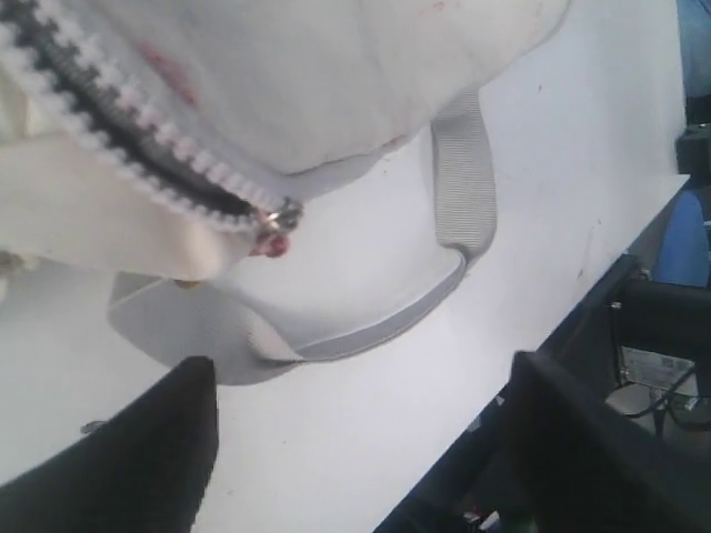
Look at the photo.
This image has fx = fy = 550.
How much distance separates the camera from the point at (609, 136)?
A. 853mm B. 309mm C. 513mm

C

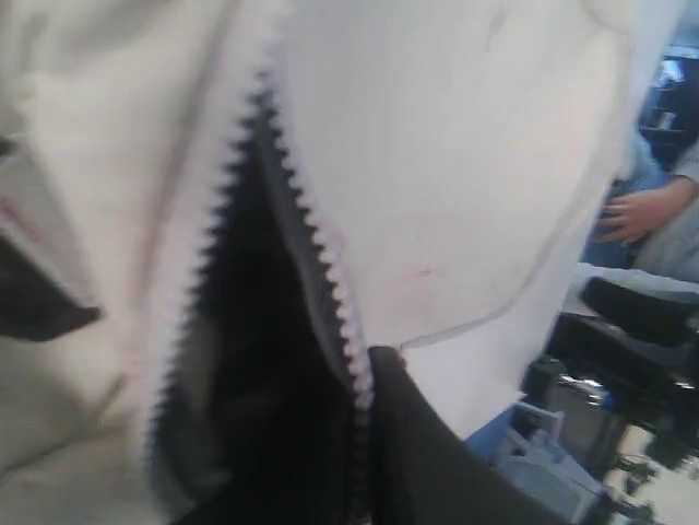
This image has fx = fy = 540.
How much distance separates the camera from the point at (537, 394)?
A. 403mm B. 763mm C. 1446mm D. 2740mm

B

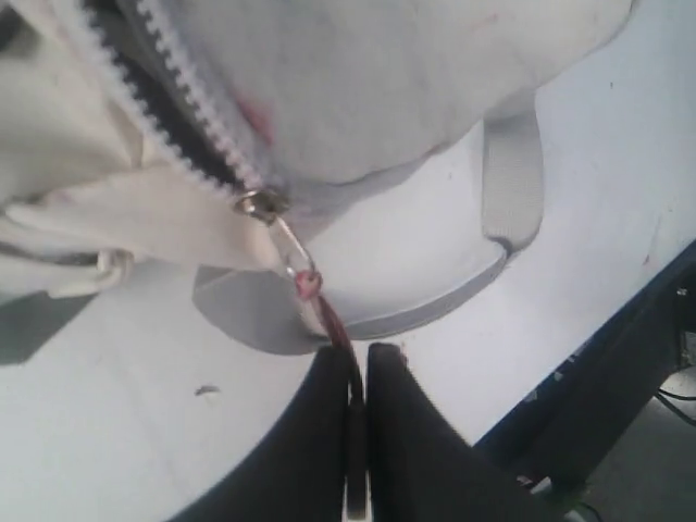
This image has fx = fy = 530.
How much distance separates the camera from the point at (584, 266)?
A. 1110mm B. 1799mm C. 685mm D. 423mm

D

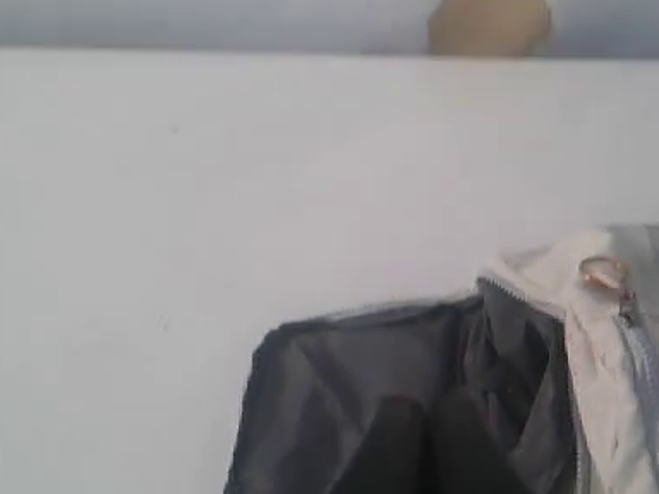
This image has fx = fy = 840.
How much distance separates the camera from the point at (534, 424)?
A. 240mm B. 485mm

B

